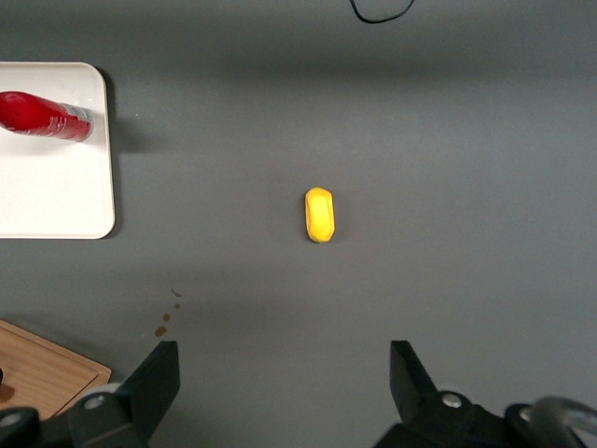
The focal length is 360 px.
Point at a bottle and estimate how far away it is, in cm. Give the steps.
Position in the image: (28, 114)
Edges: (42, 135), (48, 100)
Apparent span = √((48 - 42)² + (135 - 100)²) = 36 px
True span ≈ 4.6 cm
Depth = focal length × true span / apparent span = 360 × 4.6 / 36 = 46.0 cm
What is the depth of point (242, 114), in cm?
54.7
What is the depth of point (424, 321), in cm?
59.2
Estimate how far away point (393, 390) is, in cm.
13.1
